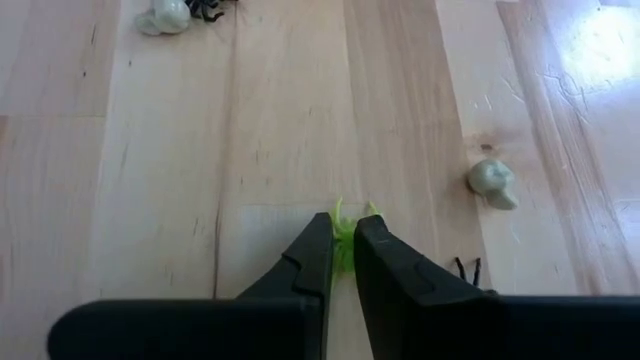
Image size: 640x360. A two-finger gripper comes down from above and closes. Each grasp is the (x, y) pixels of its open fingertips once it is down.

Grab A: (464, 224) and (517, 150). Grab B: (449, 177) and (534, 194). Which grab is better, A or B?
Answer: A

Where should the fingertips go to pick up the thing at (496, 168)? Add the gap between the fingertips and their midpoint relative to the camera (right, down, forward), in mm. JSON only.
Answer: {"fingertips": [[467, 218], [515, 156]], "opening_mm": 34, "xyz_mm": [66, 3, 121]}

